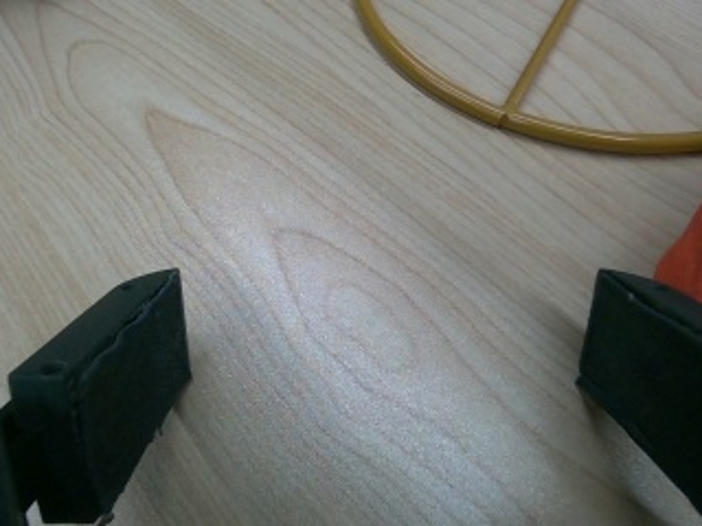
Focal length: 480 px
Depth estimate for the point at (143, 467), please.
Answer: 8.9 cm
Depth estimate for the point at (468, 150), please.
Answer: 12.9 cm
Depth estimate for the point at (505, 281), please.
Answer: 11.0 cm
